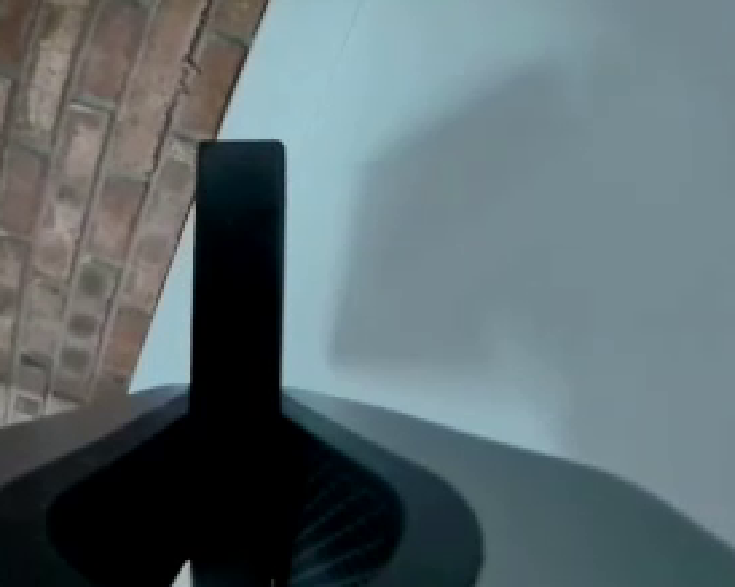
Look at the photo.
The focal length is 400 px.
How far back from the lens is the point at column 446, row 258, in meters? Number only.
0.186

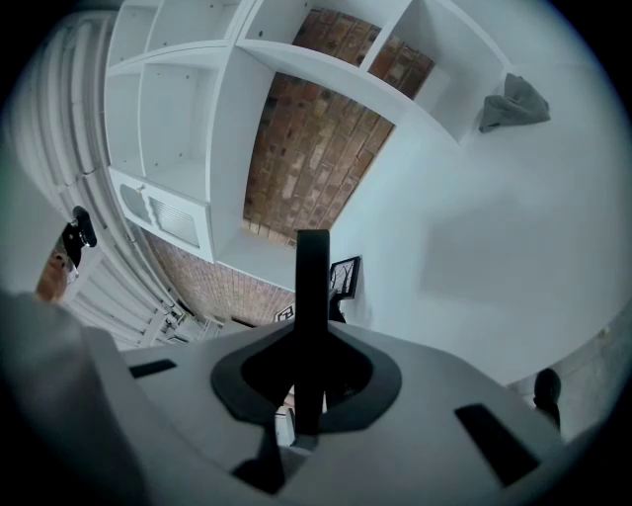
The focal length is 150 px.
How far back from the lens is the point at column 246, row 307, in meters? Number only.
1.655

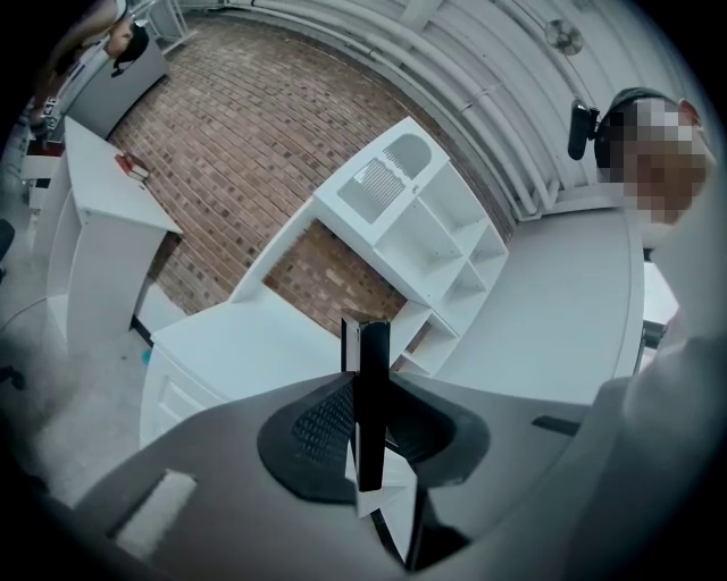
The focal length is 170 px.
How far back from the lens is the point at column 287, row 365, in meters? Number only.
0.429

